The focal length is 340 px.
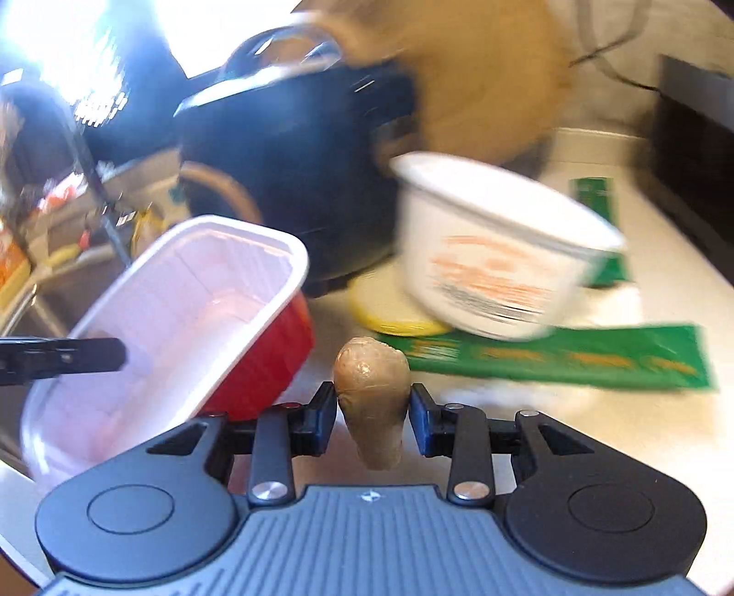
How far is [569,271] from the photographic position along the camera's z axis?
5.89 inches

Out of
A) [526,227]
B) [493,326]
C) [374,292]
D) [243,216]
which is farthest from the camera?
[374,292]

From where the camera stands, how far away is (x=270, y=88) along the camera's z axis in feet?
0.56

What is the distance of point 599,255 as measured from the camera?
0.476ft

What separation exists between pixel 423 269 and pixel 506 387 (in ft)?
0.30

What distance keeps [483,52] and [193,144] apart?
1.093 feet

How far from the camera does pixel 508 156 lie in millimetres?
353

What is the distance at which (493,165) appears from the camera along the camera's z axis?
1.187 feet

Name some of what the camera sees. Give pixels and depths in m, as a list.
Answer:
- round wooden board (486,78): 0.318 m
- dark rice cooker (294,174): 0.201 m
- white printed bowl (496,266): 0.160 m
- yellow lid (390,312): 0.251 m

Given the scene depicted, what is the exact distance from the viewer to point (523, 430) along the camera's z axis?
78 millimetres

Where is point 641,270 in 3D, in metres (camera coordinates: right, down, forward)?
(0.291, -0.040, 0.280)

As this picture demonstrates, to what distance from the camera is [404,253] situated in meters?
0.23

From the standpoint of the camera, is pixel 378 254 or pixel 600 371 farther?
pixel 378 254

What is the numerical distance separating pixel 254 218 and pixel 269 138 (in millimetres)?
54

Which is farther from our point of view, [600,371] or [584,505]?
[600,371]

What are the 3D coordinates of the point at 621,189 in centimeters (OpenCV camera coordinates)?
(39.2, -18.3, 40.1)

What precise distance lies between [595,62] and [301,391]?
639mm

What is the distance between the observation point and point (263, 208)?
0.694 ft
